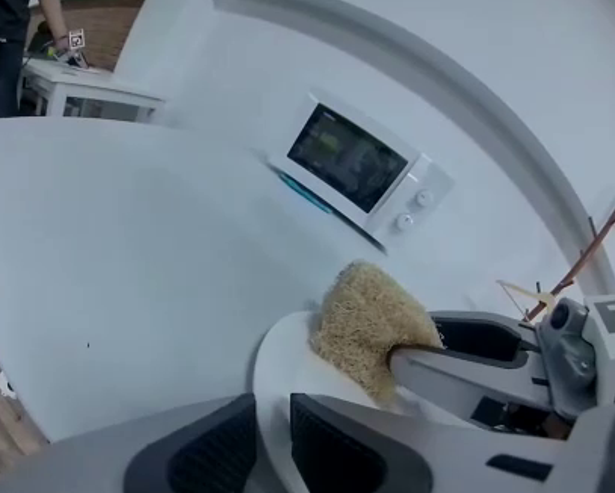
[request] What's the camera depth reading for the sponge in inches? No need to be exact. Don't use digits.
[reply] Six inches
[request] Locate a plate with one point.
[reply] x=283, y=377
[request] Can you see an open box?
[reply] No
